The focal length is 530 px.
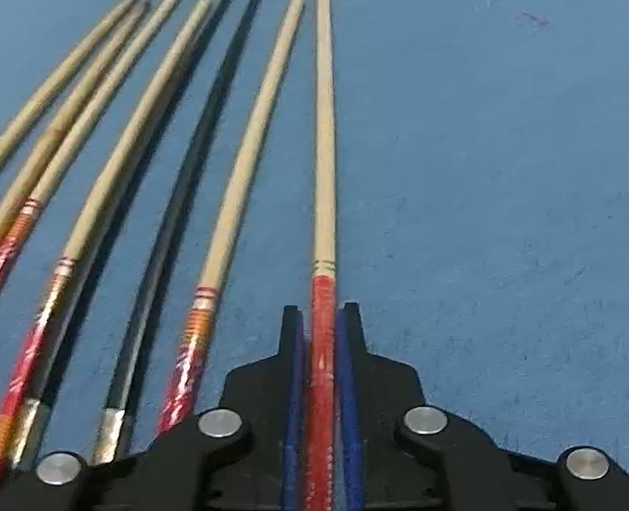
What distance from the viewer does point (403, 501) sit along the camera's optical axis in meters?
0.066

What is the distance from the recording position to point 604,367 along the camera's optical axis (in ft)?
0.384

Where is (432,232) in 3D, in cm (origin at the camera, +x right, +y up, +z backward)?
(3.3, 0.6, -14.6)

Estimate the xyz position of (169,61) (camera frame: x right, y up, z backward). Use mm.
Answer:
(-61, 79, -201)

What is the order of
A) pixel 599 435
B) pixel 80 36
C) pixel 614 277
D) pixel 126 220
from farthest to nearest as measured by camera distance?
pixel 80 36, pixel 126 220, pixel 614 277, pixel 599 435

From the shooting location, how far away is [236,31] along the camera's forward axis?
0.210m

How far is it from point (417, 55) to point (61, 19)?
203 mm

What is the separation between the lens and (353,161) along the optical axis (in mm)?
164

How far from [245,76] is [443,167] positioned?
88 mm

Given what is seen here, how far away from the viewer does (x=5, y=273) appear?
0.516 ft

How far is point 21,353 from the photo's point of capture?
14.0 centimetres

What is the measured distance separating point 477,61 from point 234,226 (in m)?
0.112

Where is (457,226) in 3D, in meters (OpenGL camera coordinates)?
(0.041, 0.008, -0.146)

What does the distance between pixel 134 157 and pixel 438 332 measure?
4.64 inches

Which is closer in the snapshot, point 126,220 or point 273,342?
point 273,342

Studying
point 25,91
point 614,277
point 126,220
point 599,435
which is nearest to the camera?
point 599,435

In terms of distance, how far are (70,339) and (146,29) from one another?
0.152 metres

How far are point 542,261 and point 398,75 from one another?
0.090 metres

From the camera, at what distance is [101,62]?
212mm

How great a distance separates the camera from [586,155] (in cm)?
15.3

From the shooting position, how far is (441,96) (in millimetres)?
176

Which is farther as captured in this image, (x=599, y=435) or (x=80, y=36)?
(x=80, y=36)

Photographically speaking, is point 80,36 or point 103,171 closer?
point 103,171
